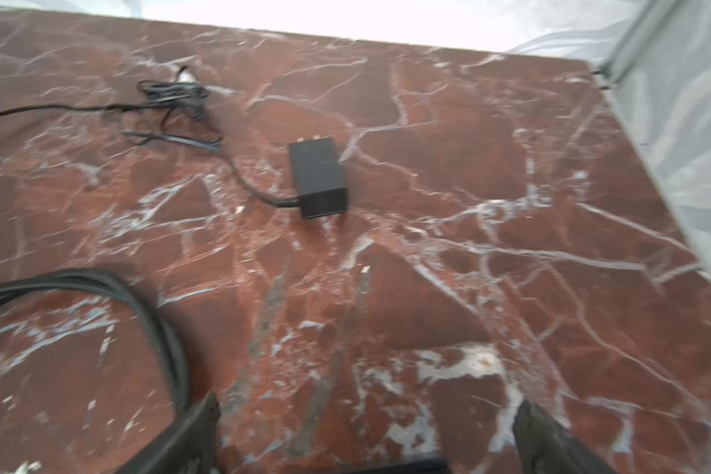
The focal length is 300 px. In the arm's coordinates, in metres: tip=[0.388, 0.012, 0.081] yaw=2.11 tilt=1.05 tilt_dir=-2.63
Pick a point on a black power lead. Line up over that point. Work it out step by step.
Black power lead: at (178, 96)
Going straight down, the gripper lands at: (352, 430)
Gap right in the picture ≈ -0.152 m
Gap up in the picture ≈ 0.234 m
Picture right, in the arm's axes = (cos(yaw), sin(yaw)) = (cos(2.11), sin(2.11)) = (-0.513, 0.858)
Picture up, in the arm's axes = (-sin(yaw), cos(yaw)) = (-0.858, -0.513)
Move = gap right * picture right + gap up * picture up = -0.152 * (-0.513, 0.858) + 0.234 * (-0.858, -0.513) = (-0.123, -0.250) m
Target = tip + move = (0.388, 0.012) + (-0.123, -0.250) = (0.265, -0.238) m
Distance to move = sqrt((-0.123)^2 + (-0.250)^2) = 0.279 m
Lined up before the move (within 0.02 m)? 0.279 >= 0.02, so no
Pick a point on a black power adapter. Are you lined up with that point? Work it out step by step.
Black power adapter: at (317, 170)
Going straight down, the gripper lands at: (352, 430)
Gap right in the picture ≈ -0.027 m
Gap up in the picture ≈ 0.146 m
Picture right, in the arm's axes = (cos(yaw), sin(yaw)) = (cos(2.11), sin(2.11)) = (-0.513, 0.858)
Picture up, in the arm's axes = (-sin(yaw), cos(yaw)) = (-0.858, -0.513)
Move = gap right * picture right + gap up * picture up = -0.027 * (-0.513, 0.858) + 0.146 * (-0.858, -0.513) = (-0.111, -0.098) m
Target = tip + move = (0.388, 0.012) + (-0.111, -0.098) = (0.277, -0.086) m
Distance to move = sqrt((-0.111)^2 + (-0.098)^2) = 0.148 m
Lined up (within 0.02 m)? 0.148 >= 0.02, so no
